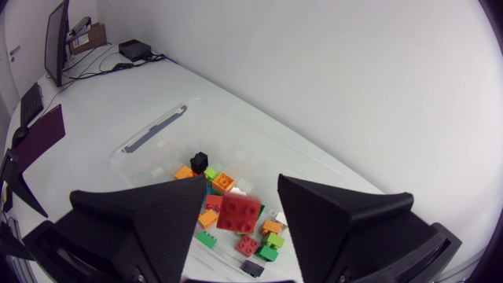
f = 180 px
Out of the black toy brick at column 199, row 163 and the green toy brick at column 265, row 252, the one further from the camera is the black toy brick.
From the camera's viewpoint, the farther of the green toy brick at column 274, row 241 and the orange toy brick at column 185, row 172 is the orange toy brick.
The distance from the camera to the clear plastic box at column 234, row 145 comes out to 29.8 centimeters.
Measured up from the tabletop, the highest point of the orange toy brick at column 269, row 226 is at 3.7 centimeters.
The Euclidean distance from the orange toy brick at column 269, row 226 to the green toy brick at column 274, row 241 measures 3.2 centimeters.
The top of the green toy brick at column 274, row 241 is 3.9 centimeters above the tabletop.
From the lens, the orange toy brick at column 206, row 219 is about 28.2 centimeters away.
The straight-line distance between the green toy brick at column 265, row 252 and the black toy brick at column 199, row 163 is 20.5 centimeters.
